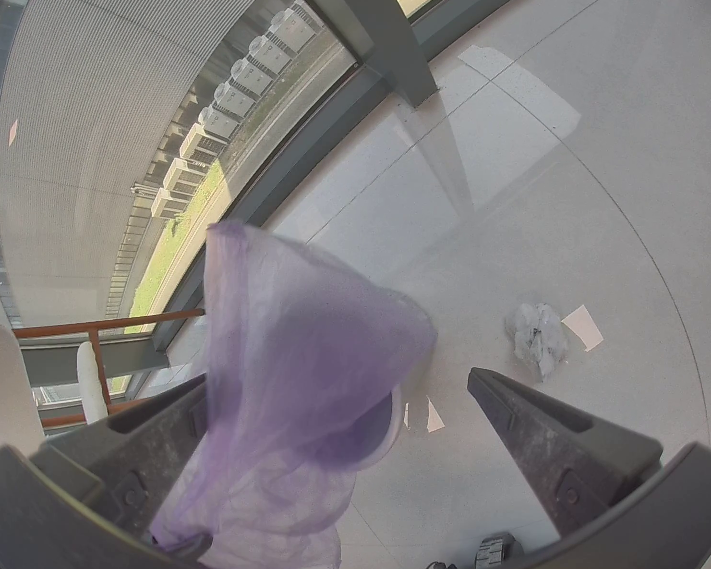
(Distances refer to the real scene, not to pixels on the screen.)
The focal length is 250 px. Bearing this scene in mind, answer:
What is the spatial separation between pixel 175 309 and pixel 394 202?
89.1 cm

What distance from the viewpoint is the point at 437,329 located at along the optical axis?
0.432 metres

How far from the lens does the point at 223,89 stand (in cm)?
38.8

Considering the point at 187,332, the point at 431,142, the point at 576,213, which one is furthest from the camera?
the point at 187,332

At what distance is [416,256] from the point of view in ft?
1.453

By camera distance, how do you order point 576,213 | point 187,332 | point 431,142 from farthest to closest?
1. point 187,332
2. point 431,142
3. point 576,213

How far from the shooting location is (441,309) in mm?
427

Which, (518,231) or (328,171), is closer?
(518,231)

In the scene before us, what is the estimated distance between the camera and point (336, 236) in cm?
52.0

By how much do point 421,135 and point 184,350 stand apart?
1.122 metres

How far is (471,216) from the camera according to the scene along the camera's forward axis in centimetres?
38.9

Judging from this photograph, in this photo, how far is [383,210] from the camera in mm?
467

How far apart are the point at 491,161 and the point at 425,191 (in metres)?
0.130

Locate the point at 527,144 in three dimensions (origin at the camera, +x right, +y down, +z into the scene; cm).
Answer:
(29.3, -22.7, 32.7)

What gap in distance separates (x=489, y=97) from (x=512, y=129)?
0.080 m

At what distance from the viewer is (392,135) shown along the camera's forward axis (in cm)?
44.3

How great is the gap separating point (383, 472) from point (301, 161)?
72.5 cm

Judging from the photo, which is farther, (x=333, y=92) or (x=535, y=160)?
(x=333, y=92)

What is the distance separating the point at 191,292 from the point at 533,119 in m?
1.020

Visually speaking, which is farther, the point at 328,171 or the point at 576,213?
the point at 328,171

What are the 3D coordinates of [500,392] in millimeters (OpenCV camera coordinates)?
(41, 31, 63)

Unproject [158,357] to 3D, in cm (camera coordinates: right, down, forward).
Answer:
(-94.0, 37.3, 99.3)

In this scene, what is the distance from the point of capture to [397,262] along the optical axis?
461 mm
